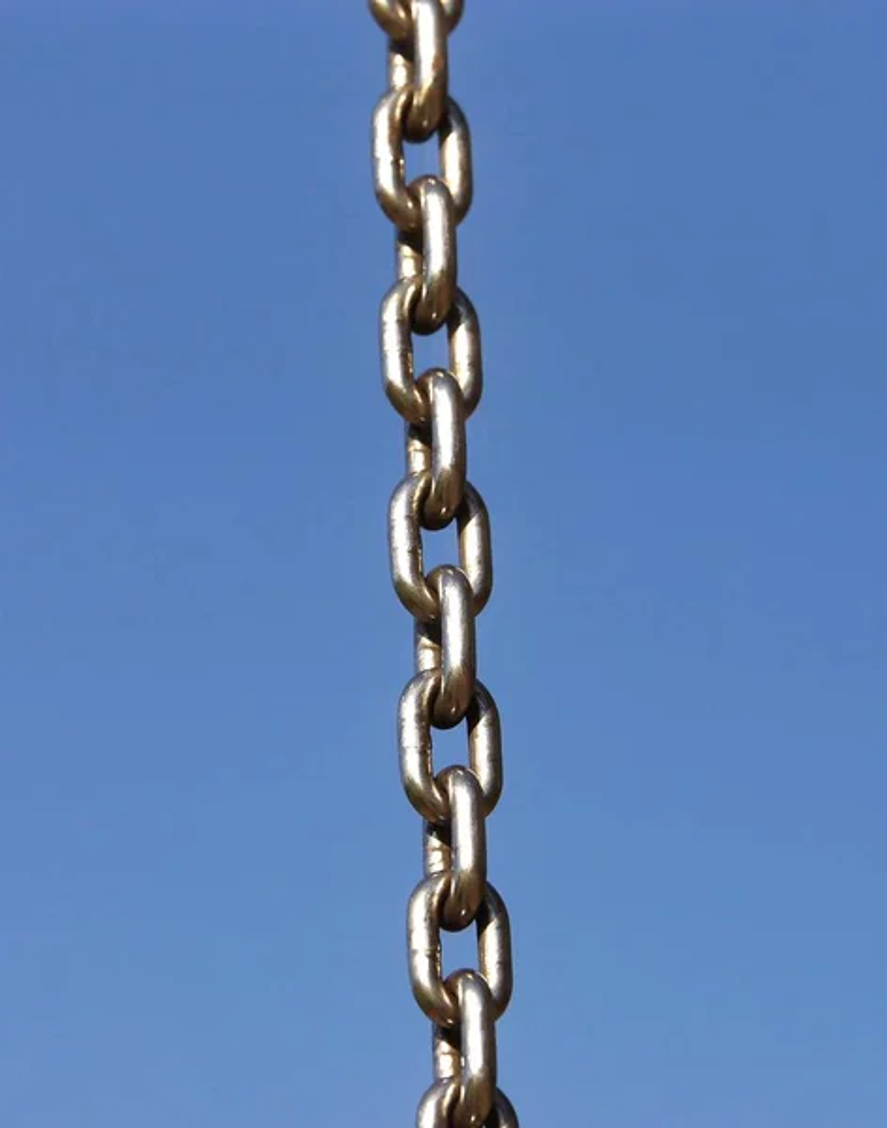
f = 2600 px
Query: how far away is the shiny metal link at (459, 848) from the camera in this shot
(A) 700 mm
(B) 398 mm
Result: A
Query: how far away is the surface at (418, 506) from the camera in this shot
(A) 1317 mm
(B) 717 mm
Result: B
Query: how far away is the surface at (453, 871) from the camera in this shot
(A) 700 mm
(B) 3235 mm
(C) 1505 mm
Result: A
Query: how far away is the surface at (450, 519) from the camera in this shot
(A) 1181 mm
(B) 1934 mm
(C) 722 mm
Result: C
